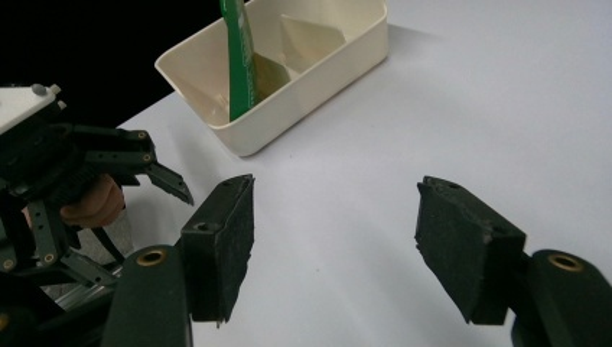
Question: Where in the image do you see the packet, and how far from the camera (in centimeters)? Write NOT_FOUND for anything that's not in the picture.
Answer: (238, 60), 25.3 cm

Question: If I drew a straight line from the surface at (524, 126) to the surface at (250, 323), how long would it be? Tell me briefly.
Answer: Measured point to point, the surface at (524, 126) and the surface at (250, 323) are 24.6 cm apart.

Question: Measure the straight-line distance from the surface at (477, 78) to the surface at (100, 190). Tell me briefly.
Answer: The Euclidean distance from the surface at (477, 78) to the surface at (100, 190) measures 35.0 cm.

